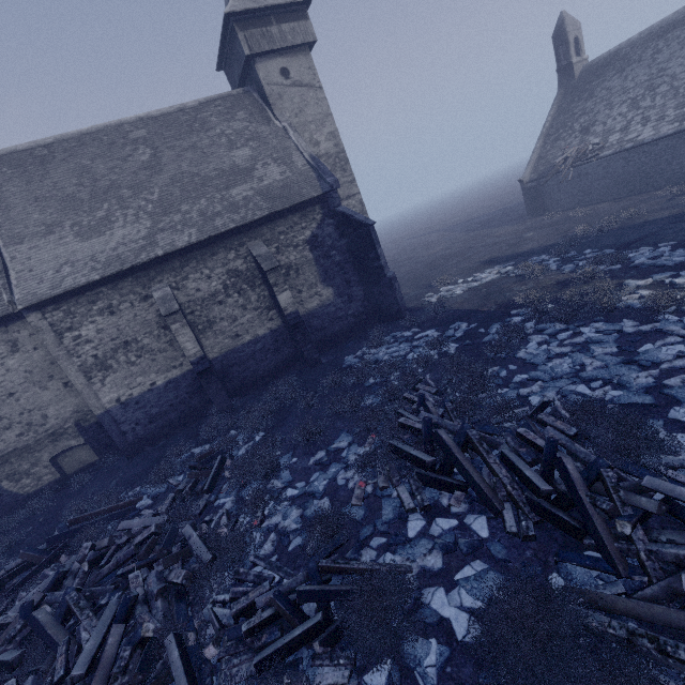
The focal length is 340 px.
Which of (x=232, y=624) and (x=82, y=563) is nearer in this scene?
(x=232, y=624)

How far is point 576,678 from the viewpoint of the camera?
3.32 meters

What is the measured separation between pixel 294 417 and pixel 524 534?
8.02m

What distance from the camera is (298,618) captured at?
16.3ft

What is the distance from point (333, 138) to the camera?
18.2m

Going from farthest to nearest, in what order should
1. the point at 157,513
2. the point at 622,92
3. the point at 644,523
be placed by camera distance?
the point at 622,92 → the point at 157,513 → the point at 644,523

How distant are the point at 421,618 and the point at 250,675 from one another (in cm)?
253

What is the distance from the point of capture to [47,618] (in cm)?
666

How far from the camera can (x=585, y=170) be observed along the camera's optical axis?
23.6 metres

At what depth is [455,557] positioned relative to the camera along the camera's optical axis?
523 centimetres

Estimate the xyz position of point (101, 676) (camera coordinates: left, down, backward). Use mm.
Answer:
(3645, 5051, -5172)

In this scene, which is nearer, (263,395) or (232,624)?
(232,624)

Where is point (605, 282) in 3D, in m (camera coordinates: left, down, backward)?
(-8.55, -1.97, -11.14)

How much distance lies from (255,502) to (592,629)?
6.53 metres

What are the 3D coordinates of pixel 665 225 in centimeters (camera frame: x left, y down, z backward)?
(-1381, -502, -1466)

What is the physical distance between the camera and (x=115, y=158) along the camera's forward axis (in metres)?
14.9

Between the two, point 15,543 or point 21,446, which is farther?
point 21,446

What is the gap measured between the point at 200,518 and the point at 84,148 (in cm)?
1624

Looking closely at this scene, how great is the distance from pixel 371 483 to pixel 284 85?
1873 cm

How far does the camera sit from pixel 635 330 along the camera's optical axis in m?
8.54

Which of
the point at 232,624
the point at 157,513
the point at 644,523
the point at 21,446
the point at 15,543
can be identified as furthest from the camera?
the point at 21,446

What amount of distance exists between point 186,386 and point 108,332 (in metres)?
3.63

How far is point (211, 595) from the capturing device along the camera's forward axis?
613 centimetres
